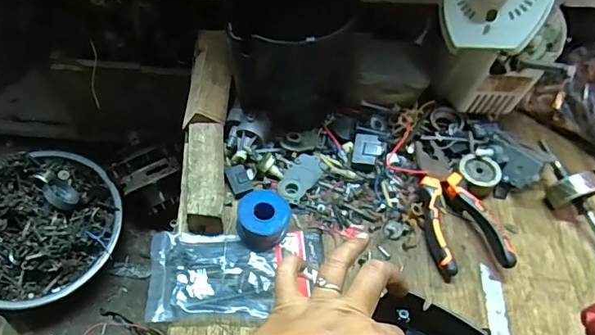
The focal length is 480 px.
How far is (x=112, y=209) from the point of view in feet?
2.518

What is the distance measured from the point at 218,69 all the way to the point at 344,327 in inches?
14.87

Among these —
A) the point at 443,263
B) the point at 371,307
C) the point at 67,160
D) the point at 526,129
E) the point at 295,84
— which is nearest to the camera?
the point at 371,307

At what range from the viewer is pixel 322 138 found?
0.590 meters

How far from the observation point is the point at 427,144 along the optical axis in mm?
579

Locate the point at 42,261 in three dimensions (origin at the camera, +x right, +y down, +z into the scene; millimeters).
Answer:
(-398, 147, 672)

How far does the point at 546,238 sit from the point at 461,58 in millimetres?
216

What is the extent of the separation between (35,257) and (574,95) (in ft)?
2.450

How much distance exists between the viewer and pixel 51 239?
0.681 meters

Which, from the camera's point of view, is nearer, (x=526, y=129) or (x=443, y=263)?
(x=443, y=263)

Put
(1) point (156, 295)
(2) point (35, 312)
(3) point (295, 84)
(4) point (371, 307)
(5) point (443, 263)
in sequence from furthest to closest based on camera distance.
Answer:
(2) point (35, 312) → (3) point (295, 84) → (5) point (443, 263) → (1) point (156, 295) → (4) point (371, 307)

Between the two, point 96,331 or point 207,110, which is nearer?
point 207,110

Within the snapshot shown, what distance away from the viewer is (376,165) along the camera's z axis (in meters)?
0.553

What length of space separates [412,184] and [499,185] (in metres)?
0.099

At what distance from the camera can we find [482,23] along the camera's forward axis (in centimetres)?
54.8

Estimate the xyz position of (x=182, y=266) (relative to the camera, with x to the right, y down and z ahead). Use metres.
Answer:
(-0.117, 0.101, 0.464)

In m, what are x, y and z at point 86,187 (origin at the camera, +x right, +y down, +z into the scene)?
(-0.378, 0.034, 0.793)

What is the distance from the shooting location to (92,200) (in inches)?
30.69

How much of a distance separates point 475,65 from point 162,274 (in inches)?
15.93

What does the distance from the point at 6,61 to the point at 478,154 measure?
82.6cm

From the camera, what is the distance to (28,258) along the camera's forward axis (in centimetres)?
66.1

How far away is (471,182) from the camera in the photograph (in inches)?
21.95

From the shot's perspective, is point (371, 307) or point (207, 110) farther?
point (207, 110)
